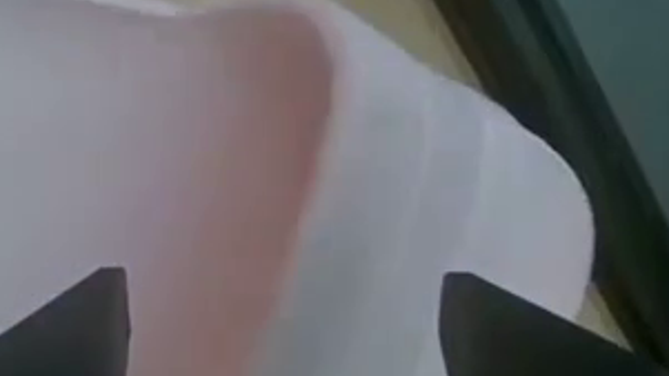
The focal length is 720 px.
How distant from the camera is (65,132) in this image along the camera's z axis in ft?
0.498

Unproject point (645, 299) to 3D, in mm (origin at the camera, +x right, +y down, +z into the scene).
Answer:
(102, 37, 259)

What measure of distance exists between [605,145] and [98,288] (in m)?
0.175

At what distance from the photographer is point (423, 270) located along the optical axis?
14.5 centimetres

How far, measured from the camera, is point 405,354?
0.488 feet

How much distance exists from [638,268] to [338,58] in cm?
16.5

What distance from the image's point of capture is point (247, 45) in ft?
0.494

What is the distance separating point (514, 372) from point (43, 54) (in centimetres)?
11.3

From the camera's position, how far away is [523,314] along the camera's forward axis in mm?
91

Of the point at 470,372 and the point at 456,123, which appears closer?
the point at 470,372

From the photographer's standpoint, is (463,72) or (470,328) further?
(463,72)

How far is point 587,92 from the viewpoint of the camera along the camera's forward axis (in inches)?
8.64

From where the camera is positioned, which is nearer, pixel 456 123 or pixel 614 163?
pixel 456 123

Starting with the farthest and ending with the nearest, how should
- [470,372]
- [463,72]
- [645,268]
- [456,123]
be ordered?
[645,268]
[463,72]
[456,123]
[470,372]

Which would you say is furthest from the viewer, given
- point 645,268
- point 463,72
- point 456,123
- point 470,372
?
point 645,268

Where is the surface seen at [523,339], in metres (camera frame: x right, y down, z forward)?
(0.021, 0.018, 0.088)

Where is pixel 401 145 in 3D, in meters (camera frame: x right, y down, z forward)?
(0.011, -0.008, 0.134)

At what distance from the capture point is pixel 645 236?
0.245 metres

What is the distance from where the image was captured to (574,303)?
20.3 centimetres

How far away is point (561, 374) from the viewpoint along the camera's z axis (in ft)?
0.267

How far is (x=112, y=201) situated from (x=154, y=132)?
0.72 inches

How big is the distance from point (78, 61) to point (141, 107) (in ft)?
0.057

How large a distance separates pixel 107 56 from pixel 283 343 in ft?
0.250
